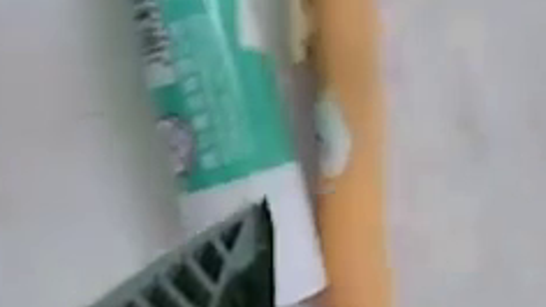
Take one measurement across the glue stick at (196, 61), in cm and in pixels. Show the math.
Physical size ~ 2.0 cm
Opposite edges: (141, 76), (260, 46)
Size in the image = sqrt((260 - 141)**2 + (76 - 46)**2) = 123 px
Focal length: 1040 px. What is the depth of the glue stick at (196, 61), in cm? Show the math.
Distance = focal length * physical size / size in the image = 1040 * 2.0 / 123 = 16.9 cm
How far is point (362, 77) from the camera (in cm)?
18.5
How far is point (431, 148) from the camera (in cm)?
19.0
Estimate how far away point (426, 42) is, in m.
0.192
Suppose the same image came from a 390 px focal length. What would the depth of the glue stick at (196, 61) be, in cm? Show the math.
Distance = focal length * physical size / size in the image = 390 * 2.0 / 123 = 6.3 cm
